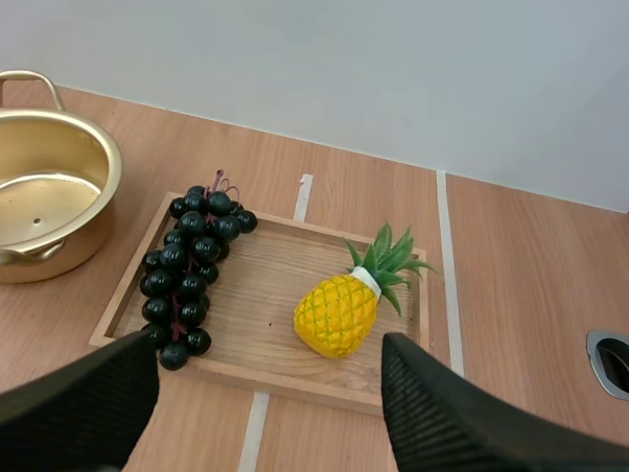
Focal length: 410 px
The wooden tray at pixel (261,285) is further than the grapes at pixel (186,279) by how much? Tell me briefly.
Around 55mm, I think.
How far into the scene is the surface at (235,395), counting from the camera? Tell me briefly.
Somewhere near 316mm.
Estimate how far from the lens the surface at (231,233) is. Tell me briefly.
Maybe 334mm.
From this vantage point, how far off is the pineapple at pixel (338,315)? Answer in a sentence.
I'd estimate 299mm.
